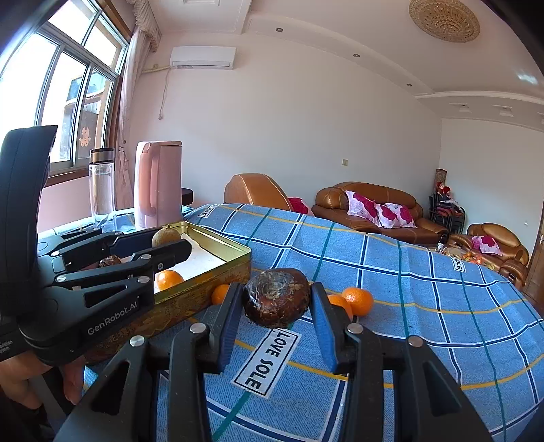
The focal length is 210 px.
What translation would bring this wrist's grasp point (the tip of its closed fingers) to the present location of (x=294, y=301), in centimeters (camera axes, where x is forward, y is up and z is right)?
(-2.4, 0.1, 0.9)

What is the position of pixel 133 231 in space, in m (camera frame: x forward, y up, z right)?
(0.450, 0.008, -0.362)

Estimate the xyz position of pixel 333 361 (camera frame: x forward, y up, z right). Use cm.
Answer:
(6.4, -4.6, 2.1)

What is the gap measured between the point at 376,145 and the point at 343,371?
3.418 meters

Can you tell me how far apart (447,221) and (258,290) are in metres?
3.944

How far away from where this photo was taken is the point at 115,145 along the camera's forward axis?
1590 mm

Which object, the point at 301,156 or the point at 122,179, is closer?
the point at 122,179

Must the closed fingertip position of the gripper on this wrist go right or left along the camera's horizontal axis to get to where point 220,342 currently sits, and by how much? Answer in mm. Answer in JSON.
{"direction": "left", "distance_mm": 22}

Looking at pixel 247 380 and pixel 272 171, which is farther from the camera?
pixel 272 171

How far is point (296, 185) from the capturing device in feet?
8.741

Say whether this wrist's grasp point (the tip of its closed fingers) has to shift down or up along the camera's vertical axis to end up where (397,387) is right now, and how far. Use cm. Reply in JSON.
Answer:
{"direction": "down", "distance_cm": 2.1}

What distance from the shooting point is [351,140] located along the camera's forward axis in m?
2.634

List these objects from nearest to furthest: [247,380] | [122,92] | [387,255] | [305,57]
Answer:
[247,380], [387,255], [122,92], [305,57]

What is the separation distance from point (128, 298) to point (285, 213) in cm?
42.2

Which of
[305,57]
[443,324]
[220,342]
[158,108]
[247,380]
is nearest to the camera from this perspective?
[220,342]

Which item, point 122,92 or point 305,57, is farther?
point 305,57

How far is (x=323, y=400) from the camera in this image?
5.38 inches

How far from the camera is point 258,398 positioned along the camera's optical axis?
13.7cm

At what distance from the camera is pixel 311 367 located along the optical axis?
0.174m

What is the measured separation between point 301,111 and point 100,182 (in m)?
2.606

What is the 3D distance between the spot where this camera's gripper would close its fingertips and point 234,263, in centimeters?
15.7

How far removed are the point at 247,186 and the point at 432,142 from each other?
13.207 feet

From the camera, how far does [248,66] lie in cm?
196.9

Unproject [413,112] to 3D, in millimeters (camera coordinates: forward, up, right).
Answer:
(2695, 2228, 2533)

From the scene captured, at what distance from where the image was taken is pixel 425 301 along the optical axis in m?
0.272

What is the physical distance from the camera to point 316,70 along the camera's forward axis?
2.170 meters

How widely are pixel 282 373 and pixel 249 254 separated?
17.4 cm
